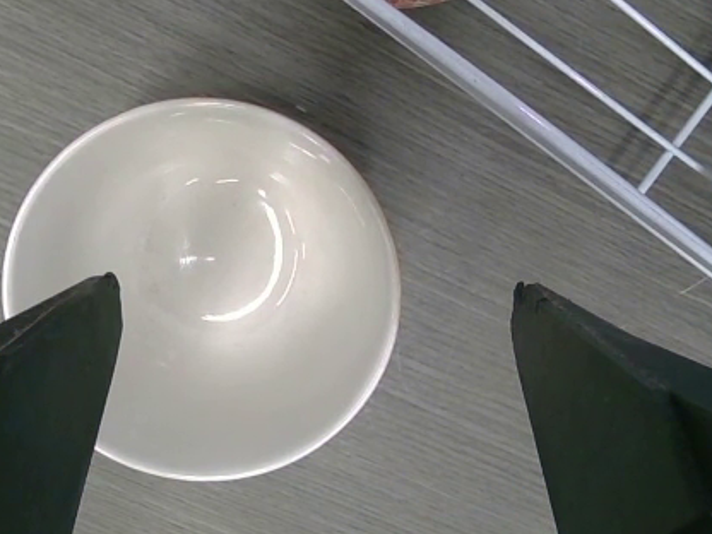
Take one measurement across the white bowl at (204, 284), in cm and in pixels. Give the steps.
True size ≈ 11.4 cm
Edge pixels: (98, 125), (319, 445)
Size in the image = √((319 − 98)² + (445 − 125)²) = 389 px
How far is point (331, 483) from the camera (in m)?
0.278
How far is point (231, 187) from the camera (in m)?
0.247
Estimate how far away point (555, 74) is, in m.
0.251
